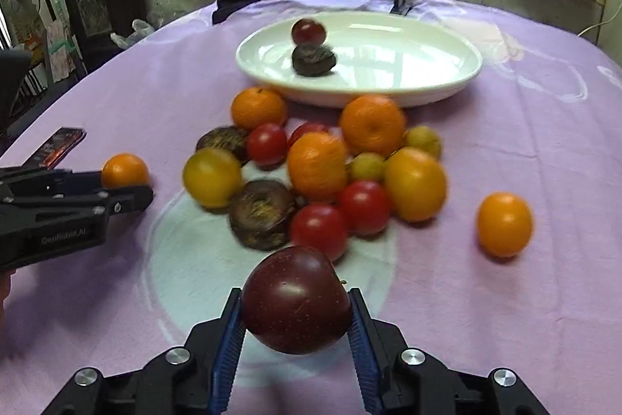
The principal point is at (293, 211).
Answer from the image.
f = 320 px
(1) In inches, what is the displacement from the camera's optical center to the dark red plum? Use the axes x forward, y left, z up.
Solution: (3.8, 0.0, -1.0)
